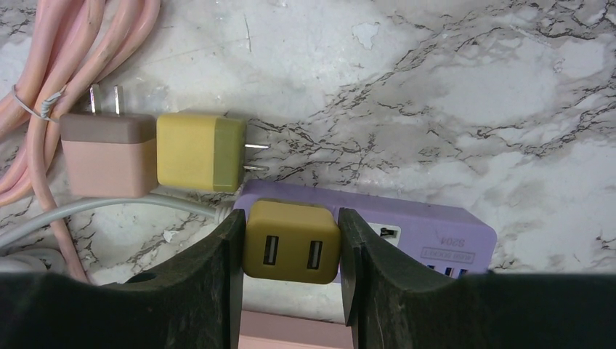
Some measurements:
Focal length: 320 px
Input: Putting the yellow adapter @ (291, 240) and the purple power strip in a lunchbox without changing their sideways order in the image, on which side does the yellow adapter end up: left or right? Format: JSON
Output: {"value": "left"}
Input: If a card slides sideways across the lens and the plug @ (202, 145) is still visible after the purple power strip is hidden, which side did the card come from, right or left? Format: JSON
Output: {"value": "right"}
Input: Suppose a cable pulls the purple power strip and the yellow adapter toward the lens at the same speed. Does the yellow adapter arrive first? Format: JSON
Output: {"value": "yes"}
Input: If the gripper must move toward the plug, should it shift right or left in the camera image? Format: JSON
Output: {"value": "left"}
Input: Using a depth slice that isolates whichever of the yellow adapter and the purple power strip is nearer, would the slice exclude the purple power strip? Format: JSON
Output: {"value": "yes"}
